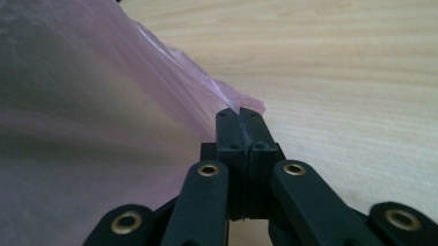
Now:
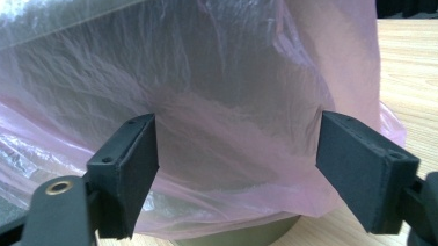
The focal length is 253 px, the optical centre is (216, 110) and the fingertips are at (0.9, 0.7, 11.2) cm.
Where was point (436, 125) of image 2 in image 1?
[328, 72]
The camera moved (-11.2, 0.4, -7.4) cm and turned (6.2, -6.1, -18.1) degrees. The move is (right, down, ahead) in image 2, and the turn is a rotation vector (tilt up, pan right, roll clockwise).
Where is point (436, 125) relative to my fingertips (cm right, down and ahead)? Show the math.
In image 1: (328, 72)
Lens distortion: small
Without the rotation = (328, 72) rotated by (-6.2, 6.1, 18.1) degrees = (364, 141)
Parallax in x = 364 - 436 = -72 px
Pixels from centre = 364 - 216 = 148 px
Depth = (focal length · move right - pixels from centre · move ahead) / parallax = (253 · (-11.2) - 148 · (-7.4)) / (-72) = (-2833.6 - (-1095.2)) / (-72) = -1738.4 / (-72) = 24.1 cm
Right of the camera ≈ 21.2 cm
Down from the camera ≈ 1.5 cm
From the fingertips = (right, down, depth) - fingertips = (21.2, 1.5, 24.1) - (0.9, 0.7, 11.2) = (20.3, 0.8, 12.9) cm
Is that point where the fingertips would close? no
